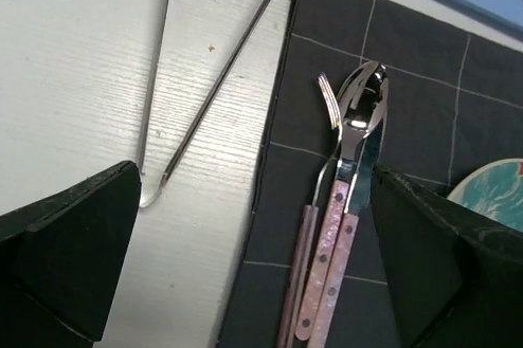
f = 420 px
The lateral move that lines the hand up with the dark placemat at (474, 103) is 19.0 centimetres to the right.
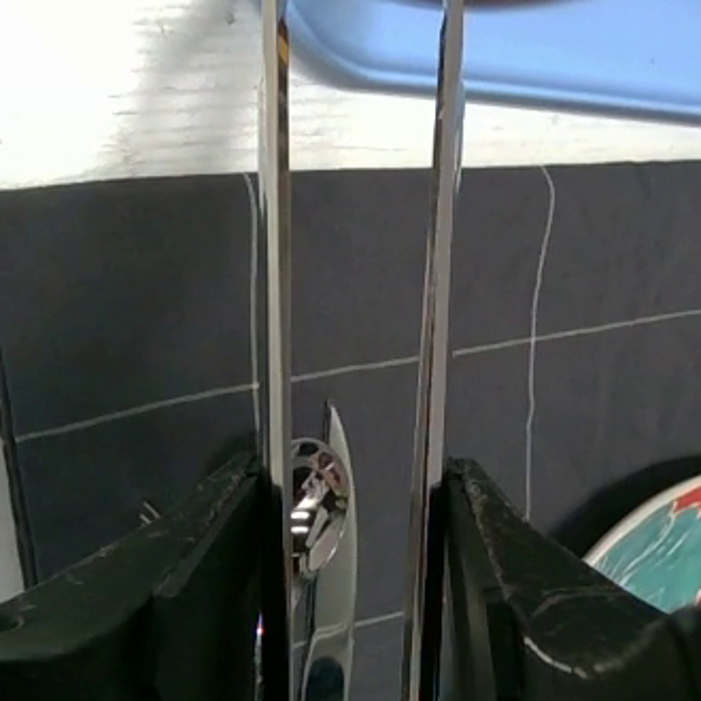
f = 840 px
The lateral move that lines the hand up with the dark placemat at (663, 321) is 10.8 centimetres to the right.
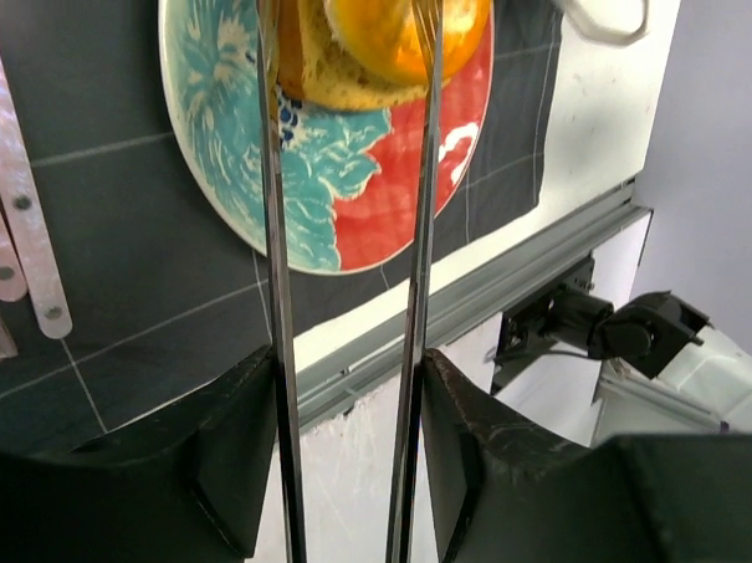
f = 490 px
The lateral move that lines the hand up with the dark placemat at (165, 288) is 9.5 centimetres to the left.
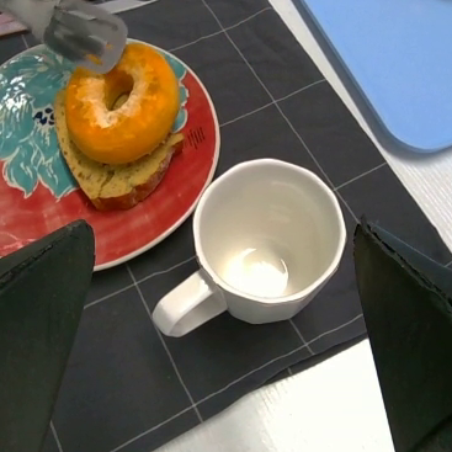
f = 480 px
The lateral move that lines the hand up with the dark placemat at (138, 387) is 6.5 centimetres to the left.
